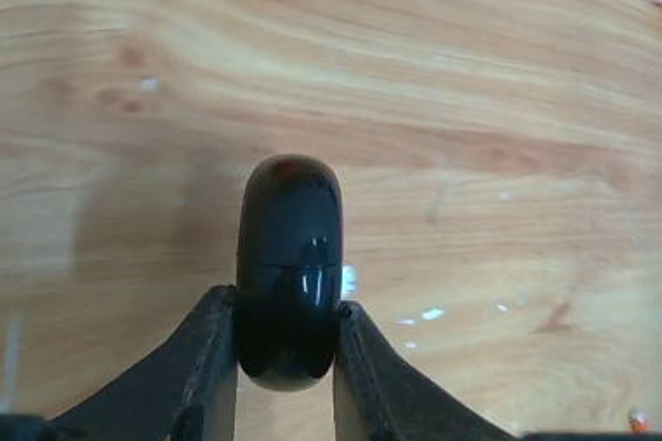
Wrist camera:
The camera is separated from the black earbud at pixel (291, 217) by 12.5 cm.
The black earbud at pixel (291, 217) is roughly 1.9 cm across.
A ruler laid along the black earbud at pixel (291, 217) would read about 4.4 cm.
